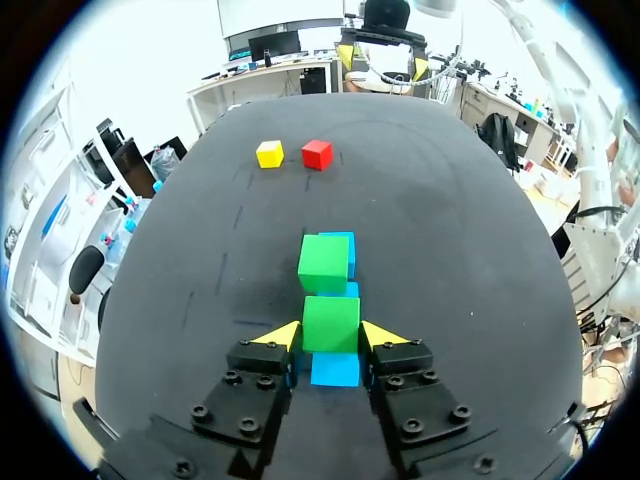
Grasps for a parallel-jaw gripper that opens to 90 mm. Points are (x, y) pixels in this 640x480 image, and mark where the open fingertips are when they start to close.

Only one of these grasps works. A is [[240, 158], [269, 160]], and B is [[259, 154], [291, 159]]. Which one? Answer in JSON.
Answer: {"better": "B", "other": "finger_hits_object"}

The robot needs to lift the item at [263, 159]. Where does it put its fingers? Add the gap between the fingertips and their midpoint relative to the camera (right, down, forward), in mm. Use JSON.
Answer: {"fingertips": [[255, 166], [288, 153]], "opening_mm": 55, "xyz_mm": [-87, -128, 290]}

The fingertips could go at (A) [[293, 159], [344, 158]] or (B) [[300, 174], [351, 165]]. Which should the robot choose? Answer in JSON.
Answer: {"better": "A", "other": "slips"}

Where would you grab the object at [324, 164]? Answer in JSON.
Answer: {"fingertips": [[294, 164], [342, 157]]}

